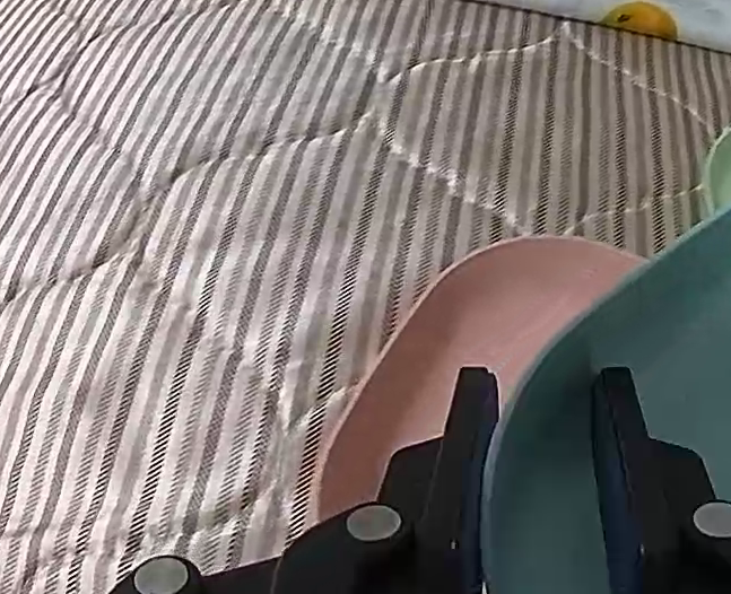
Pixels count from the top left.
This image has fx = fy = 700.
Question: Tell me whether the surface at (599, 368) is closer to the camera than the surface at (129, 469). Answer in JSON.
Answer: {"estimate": true}

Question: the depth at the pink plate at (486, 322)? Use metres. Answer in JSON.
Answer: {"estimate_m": 0.214}

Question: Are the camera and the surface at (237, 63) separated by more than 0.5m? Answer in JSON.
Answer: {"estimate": false}

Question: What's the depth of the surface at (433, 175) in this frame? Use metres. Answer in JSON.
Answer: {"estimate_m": 0.263}

